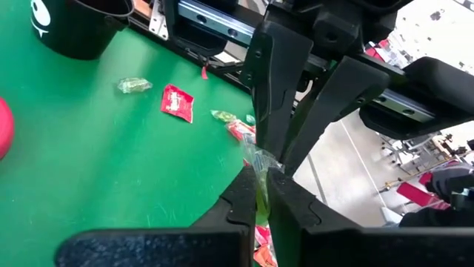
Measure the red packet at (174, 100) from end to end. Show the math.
True span ≈ 6.9 cm
Opposite edges: (163, 96), (192, 108)
Apparent span = √((192 − 163)² + (108 − 96)²) = 31 px
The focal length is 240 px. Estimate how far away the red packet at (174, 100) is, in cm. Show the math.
Distance from the camera = focal length × true span ÷ apparent span = 240 × 6.9 ÷ 31 = 53.4 cm
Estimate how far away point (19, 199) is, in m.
0.266
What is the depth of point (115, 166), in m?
0.360
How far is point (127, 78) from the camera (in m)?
0.462
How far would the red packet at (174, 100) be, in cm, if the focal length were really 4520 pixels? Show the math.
Distance from the camera = focal length × true span ÷ apparent span = 4520 × 6.9 ÷ 31 = 1006.1 cm
